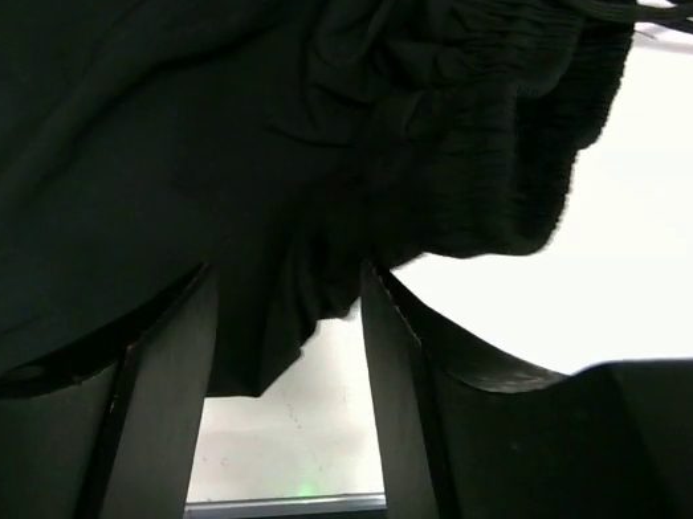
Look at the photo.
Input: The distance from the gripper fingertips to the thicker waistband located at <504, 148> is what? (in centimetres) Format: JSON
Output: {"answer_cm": 8.4}
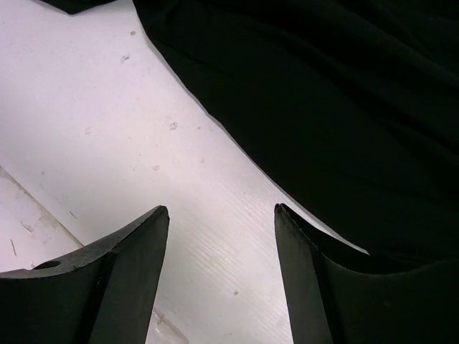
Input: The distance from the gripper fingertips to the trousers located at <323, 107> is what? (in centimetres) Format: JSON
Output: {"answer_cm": 15.6}
